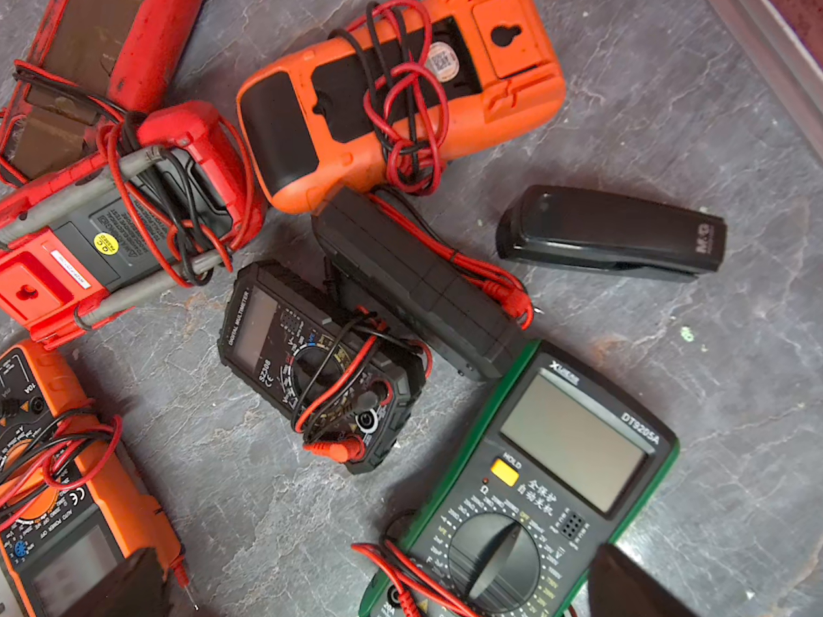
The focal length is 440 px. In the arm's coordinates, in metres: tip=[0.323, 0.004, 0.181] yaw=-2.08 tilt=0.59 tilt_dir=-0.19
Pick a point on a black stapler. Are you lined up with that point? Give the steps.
Black stapler: at (610, 232)
Going straight down, the gripper lands at: (430, 444)
Offset right in the image ~ 0.090 m
Offset up in the image ~ 0.103 m
Image right, in the arm's axes = (cos(yaw), sin(yaw)) = (cos(-2.08), sin(-2.08)) = (-0.487, -0.873)
Image up, in the arm's axes = (-sin(yaw), cos(yaw)) = (0.873, -0.487)
Move = offset right * image right + offset up * image up = 0.090 * (-0.487, -0.873) + 0.103 * (0.873, -0.487) = (0.046, -0.129) m
Goal = tip + move = (0.323, 0.004) + (0.046, -0.129) = (0.369, -0.125) m
Length of the move = sqrt(0.046**2 + (-0.129)**2) = 0.137 m
Lined up (within 0.02 m)? 0.137 >= 0.02, so no
